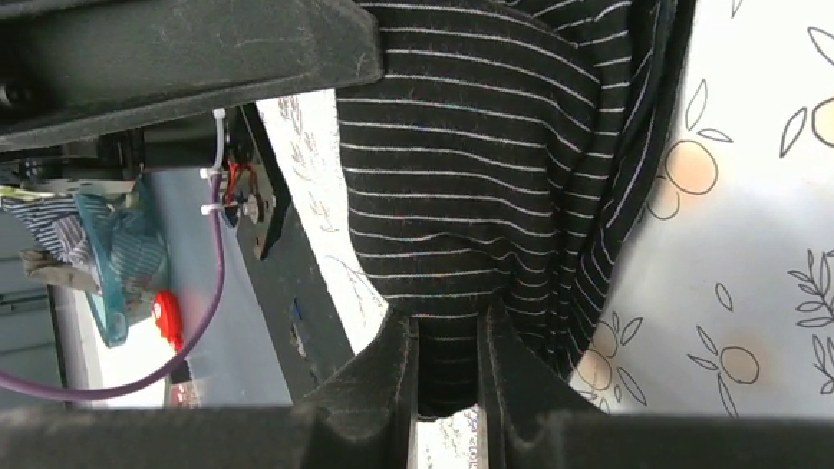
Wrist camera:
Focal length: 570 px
[request] Does the striped cloth at (503, 149) lie closer than 2 cm to the tips of the claw? (Y/N)
[reply] N
